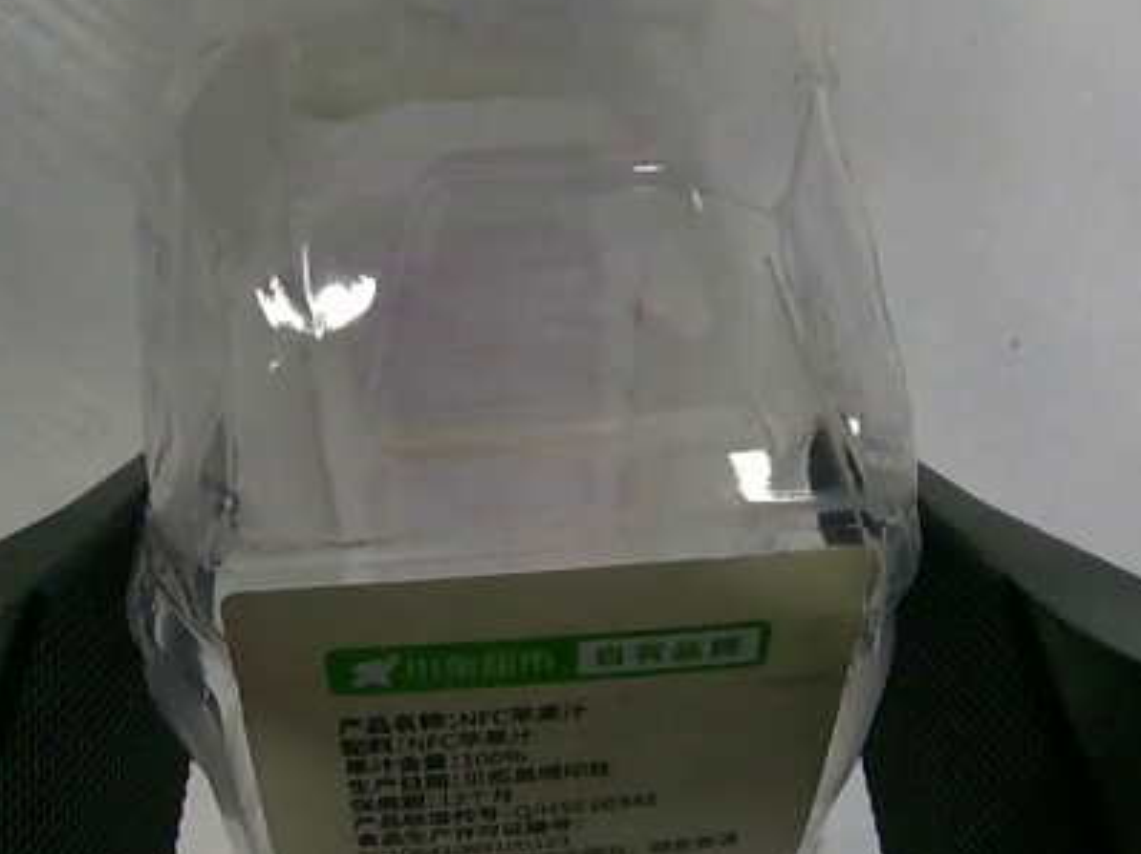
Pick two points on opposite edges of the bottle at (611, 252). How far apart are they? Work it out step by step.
True size ≈ 11.3 cm
Edge pixels: (144, 252), (870, 252)
Apparent size = 870 − 144 = 726 px
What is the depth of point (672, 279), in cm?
15.7
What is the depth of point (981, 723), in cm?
8.2
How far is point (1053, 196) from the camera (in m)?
0.187
